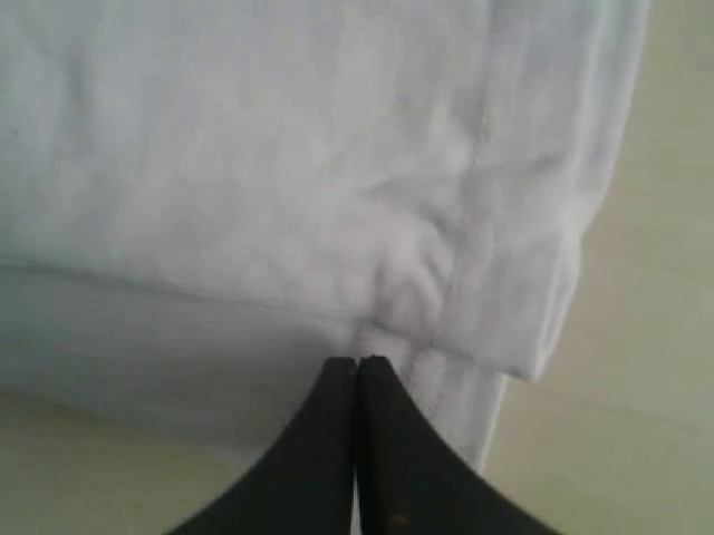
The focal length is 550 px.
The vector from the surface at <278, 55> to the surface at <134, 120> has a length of 37 millimeters.
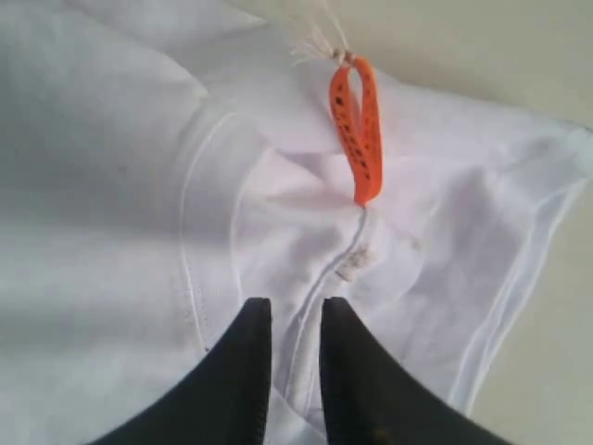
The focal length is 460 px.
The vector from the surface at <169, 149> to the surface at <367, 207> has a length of 80 millimeters.
